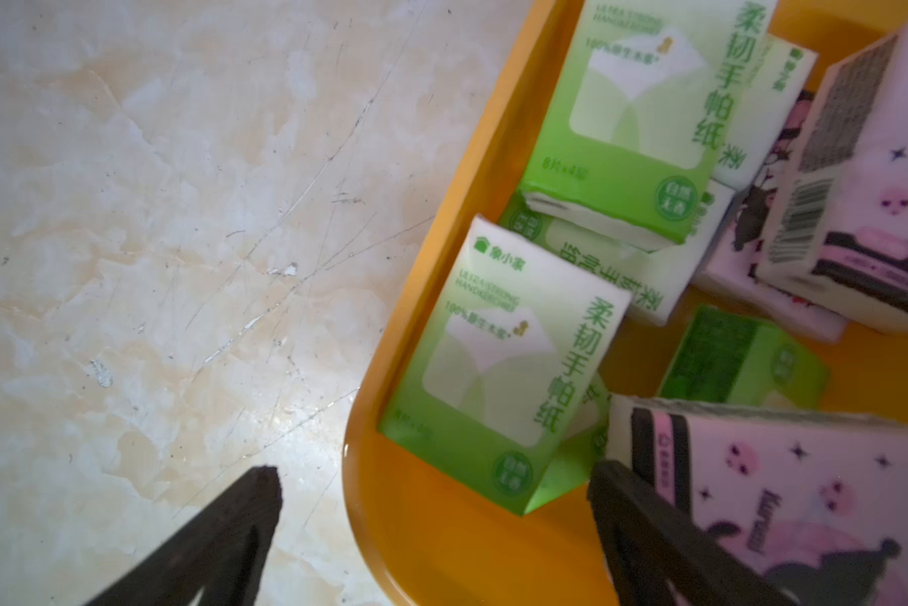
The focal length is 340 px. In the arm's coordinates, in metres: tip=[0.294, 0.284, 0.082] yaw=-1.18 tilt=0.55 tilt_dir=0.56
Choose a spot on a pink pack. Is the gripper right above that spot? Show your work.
Pink pack: at (782, 499)
Spot straight below the gripper: (435, 471)
Offset right in the picture ~ 0.091 m
Offset up in the picture ~ 0.003 m
Picture right, in the arm's axes = (cos(yaw), sin(yaw)) = (cos(-1.18), sin(-1.18)) = (0.381, -0.925)
Picture up, in the arm's axes = (-sin(yaw), cos(yaw)) = (0.925, 0.381)
Move = offset right * picture right + offset up * picture up = 0.091 * (0.381, -0.925) + 0.003 * (0.925, 0.381) = (0.037, -0.083) m
Target = tip + move = (0.294, 0.284) + (0.037, -0.083) = (0.331, 0.201) m
Length of the move = sqrt(0.037**2 + (-0.083)**2) = 0.091 m
Lined up (within 0.02 m)? 0.091 >= 0.02, so no
